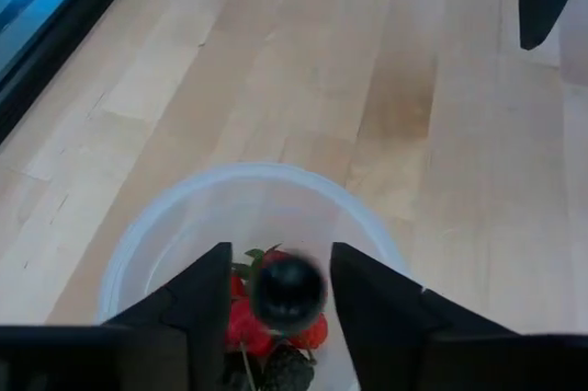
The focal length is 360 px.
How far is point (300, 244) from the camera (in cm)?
17.5
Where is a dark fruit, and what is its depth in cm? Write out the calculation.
Position in the image: (289, 372)
Endpoints: (264, 368), (312, 368)
Span in pixels = 312 − 264 = 48 px
True span ≈ 2.4 cm
Depth = focal length × true span / span in pixels = 360 × 2.4 / 48 = 18.0 cm
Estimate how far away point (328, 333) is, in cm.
19.6
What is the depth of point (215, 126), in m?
0.260
